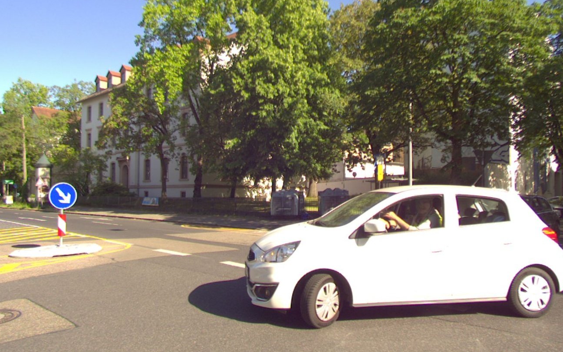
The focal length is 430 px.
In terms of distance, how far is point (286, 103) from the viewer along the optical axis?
993 inches

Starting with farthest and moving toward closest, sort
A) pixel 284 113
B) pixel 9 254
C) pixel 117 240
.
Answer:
pixel 284 113 → pixel 117 240 → pixel 9 254

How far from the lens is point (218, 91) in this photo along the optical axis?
2697 cm

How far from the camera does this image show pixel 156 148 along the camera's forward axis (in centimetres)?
3591

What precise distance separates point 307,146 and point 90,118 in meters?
40.5

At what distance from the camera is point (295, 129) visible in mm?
26216

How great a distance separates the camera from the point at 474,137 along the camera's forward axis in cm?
2056

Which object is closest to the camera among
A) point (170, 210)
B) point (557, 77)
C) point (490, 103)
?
point (557, 77)

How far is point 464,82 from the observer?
1716 cm

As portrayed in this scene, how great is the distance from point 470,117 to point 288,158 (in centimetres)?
1166

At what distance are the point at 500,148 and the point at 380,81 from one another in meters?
27.9

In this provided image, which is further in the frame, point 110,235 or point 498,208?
point 110,235

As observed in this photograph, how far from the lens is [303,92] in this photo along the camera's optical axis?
26.6 meters

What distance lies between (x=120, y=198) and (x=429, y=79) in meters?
30.2

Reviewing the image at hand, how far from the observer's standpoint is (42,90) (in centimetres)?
7868

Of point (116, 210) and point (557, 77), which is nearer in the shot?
point (557, 77)

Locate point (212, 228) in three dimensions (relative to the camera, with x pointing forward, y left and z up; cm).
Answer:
(1794, 289, -213)

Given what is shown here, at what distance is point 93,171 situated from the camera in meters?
56.0

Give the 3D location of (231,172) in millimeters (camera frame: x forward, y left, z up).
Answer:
(26972, 3129, 172)

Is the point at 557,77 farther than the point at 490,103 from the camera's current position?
No

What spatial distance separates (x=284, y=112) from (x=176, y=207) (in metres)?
11.9

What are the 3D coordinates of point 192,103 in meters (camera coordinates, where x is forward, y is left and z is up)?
(34.27, 7.03, 5.61)

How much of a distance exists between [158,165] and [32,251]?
37.0 meters
